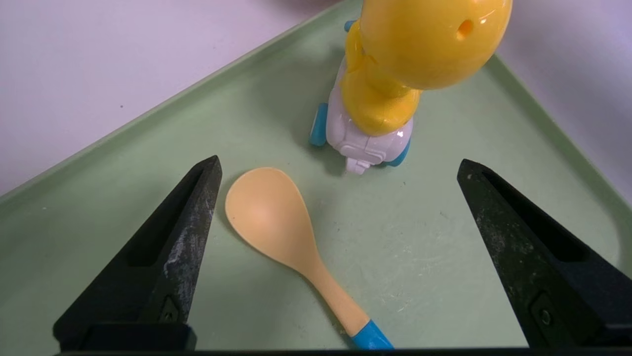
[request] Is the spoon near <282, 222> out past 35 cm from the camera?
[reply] nope
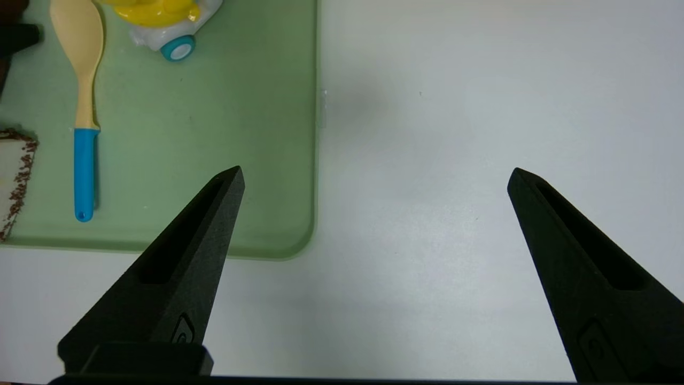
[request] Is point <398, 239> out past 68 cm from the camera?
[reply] nope
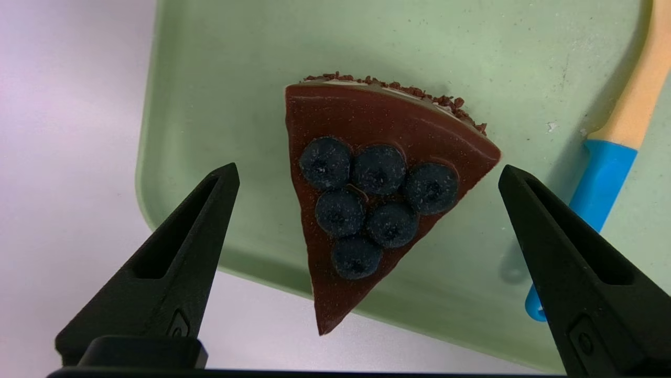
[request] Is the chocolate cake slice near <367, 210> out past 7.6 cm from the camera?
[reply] yep
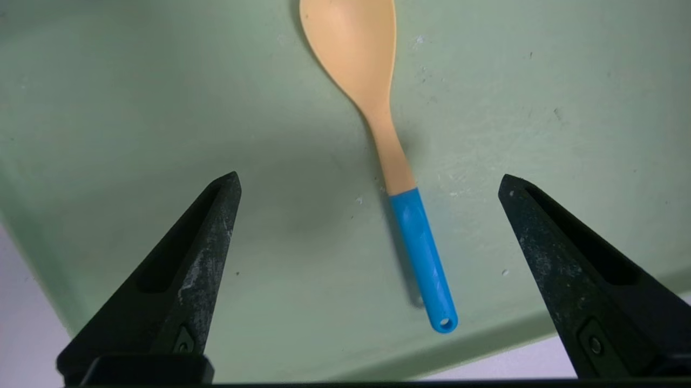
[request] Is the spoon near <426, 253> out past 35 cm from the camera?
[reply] nope
